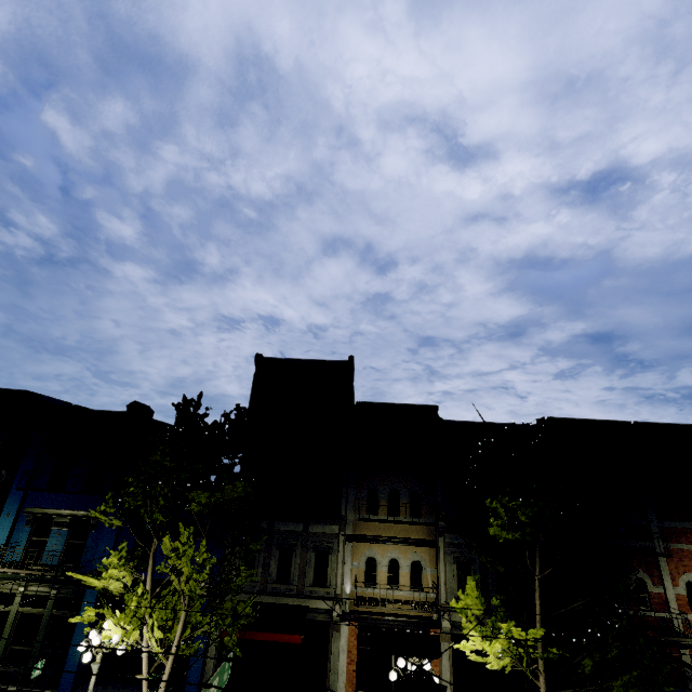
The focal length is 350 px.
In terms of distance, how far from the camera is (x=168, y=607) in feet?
42.2

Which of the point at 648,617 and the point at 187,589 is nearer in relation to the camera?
the point at 187,589

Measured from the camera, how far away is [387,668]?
13758 millimetres

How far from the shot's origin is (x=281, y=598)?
14500 millimetres

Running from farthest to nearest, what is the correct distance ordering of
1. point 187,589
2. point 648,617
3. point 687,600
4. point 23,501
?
point 23,501, point 687,600, point 648,617, point 187,589

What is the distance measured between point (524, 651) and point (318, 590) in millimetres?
8405

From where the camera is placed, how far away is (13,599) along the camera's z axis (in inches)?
587

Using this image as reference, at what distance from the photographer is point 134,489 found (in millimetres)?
10586

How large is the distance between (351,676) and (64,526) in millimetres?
14169

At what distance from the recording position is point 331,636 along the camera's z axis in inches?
554

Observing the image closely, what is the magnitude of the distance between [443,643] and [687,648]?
9.42 meters

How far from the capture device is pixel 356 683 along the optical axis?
13500 millimetres

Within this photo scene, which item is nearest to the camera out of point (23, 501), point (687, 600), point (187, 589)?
point (187, 589)

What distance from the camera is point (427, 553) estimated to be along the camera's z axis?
50.0 ft

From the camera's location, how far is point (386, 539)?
15.3 metres

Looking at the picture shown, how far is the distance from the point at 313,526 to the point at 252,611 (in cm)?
381

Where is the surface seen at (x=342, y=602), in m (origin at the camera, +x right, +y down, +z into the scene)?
(-0.16, 10.95, 14.75)

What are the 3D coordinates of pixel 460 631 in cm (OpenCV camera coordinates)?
(455, 1141, 1380)

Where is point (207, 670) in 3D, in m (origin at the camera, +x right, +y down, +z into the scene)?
(-5.56, 13.00, 13.84)

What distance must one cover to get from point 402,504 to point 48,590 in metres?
15.9

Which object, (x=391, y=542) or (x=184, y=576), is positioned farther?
(x=391, y=542)

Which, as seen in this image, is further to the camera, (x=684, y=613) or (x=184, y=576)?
(x=684, y=613)

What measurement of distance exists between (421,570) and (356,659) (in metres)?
4.12
